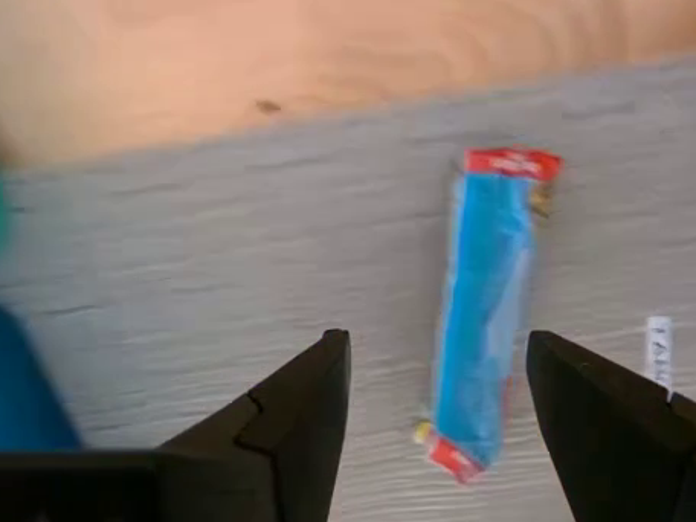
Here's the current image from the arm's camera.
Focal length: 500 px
- Which object has the greater depth, point column 304, row 69 or point column 399, row 412?
- point column 399, row 412
- Which has the larger distance to the camera, point column 243, row 17 or the grey mat @ column 208, row 278?
- the grey mat @ column 208, row 278
- So how far is the grey mat @ column 208, row 278 from point column 440, row 368 (cm)?
- 9.6 centimetres
- What is the depth value of point column 440, row 368 (cm)?
- 18.2 centimetres
- How far are point column 420, row 77 and point column 96, row 119 from each other (cm)?
- 11.4 centimetres
- In this photo, does point column 289, row 217 lie less than 33 centimetres from the point the shot was taken from? Return a boolean.
- true
